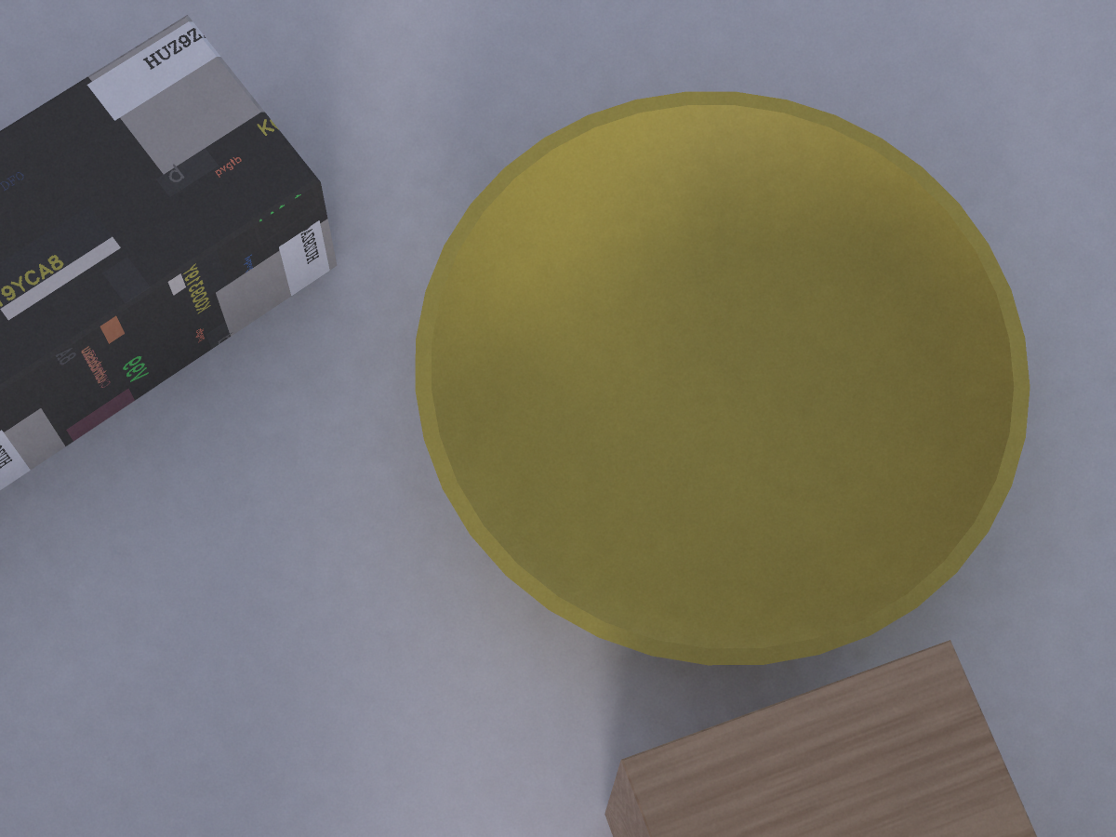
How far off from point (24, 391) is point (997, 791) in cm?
18.2

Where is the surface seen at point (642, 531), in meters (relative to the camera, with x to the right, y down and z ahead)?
(0.016, 0.022, 0.380)

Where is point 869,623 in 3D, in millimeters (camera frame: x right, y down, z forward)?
(55, 36, 354)

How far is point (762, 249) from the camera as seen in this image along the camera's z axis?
15.73 inches

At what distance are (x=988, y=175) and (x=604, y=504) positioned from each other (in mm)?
109

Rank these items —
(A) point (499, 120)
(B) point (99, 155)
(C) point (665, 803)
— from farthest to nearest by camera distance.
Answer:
(A) point (499, 120) > (B) point (99, 155) > (C) point (665, 803)

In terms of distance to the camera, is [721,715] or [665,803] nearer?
[665,803]

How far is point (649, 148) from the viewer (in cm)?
39.2

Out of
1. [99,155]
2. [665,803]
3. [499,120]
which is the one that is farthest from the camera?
[499,120]

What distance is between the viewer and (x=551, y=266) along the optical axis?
39.3 cm

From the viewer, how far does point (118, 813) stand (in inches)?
14.33

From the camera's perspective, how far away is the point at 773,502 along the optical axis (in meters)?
0.383

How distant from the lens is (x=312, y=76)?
0.417 metres

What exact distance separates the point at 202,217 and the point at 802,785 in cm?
14.8

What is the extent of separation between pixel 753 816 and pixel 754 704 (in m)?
0.064

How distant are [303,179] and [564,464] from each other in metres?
0.074

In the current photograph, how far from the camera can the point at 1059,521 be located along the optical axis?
0.387 metres

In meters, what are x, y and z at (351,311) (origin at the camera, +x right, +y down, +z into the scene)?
(-0.041, -0.021, 0.399)

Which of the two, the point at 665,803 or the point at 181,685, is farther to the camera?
the point at 181,685

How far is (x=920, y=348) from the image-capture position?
388mm

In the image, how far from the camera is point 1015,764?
0.371 meters

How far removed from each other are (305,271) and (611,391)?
0.213 ft
